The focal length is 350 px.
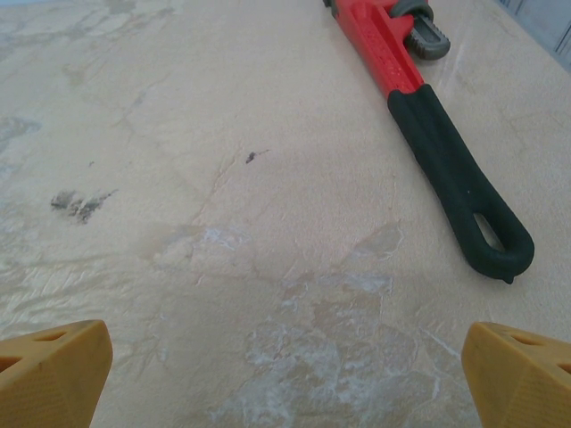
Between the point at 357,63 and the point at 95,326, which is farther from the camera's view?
the point at 357,63

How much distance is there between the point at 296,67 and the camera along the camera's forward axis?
256 mm

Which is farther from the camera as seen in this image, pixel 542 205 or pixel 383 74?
pixel 383 74

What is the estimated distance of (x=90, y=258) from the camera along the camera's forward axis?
0.17m

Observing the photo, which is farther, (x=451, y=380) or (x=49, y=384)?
(x=451, y=380)

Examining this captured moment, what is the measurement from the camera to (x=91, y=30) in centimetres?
30.7

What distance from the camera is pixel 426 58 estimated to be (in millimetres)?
231

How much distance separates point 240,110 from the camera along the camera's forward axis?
231 mm

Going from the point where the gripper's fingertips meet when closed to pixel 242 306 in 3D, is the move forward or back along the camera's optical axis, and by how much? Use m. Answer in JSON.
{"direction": "forward", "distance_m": 0.059}

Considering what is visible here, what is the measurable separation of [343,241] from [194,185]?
0.09 metres

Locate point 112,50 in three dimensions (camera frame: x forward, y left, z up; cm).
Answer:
(28.5, 14.0, 13.2)

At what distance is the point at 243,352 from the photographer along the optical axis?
14.1 centimetres

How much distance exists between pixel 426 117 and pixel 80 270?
0.20 metres

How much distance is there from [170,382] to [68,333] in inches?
2.60

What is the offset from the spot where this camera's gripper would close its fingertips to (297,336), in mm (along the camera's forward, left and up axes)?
(50, -5, -17)

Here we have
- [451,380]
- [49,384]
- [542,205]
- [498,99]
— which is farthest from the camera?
[498,99]

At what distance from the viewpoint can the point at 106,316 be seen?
15.3cm

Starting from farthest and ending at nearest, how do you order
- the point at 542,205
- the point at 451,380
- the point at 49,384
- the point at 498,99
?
the point at 498,99 → the point at 542,205 → the point at 451,380 → the point at 49,384

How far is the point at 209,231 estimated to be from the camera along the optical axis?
0.18 m

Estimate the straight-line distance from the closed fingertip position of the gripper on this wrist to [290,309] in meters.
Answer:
0.06

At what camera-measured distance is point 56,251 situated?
174 millimetres

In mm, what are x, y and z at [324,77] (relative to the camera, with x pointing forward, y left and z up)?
(247, -29, 95)

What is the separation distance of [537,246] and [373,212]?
0.08 m

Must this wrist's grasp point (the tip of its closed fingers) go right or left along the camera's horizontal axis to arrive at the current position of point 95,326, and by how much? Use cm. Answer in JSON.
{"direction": "left", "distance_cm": 4.8}

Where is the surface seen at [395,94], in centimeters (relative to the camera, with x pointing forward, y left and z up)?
(20.9, -6.7, 7.0)

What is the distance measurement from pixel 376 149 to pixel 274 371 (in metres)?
0.13

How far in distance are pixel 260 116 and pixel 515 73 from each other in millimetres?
177
